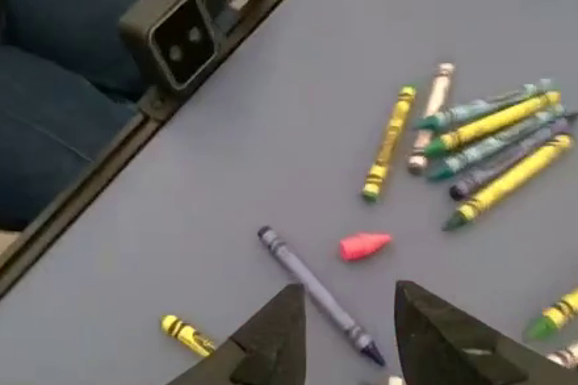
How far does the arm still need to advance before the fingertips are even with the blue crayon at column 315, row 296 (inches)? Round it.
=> 4
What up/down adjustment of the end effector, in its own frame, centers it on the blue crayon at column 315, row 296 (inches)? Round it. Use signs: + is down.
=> 2
